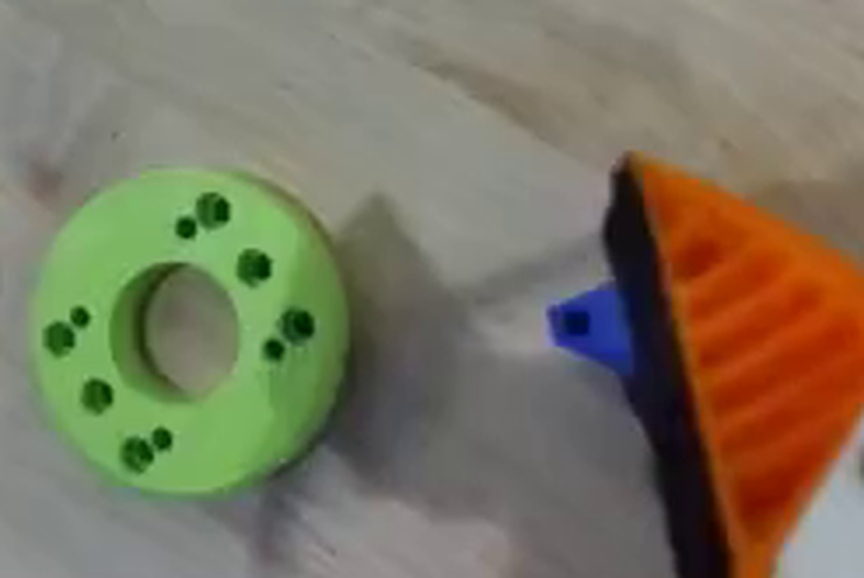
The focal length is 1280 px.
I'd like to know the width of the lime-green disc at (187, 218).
about 90 millimetres
